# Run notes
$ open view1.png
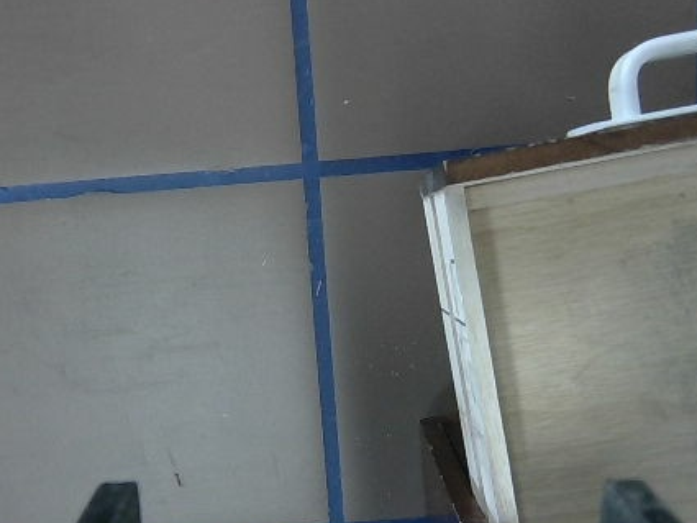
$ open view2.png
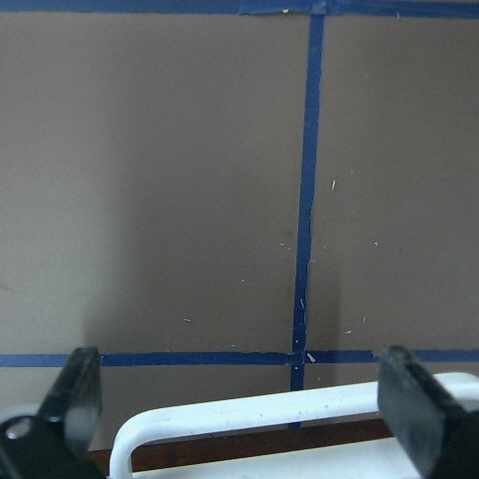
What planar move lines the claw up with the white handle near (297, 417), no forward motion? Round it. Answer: Right 2 cm, then down 4 cm.
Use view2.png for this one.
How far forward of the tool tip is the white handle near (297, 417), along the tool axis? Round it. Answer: 2 cm.
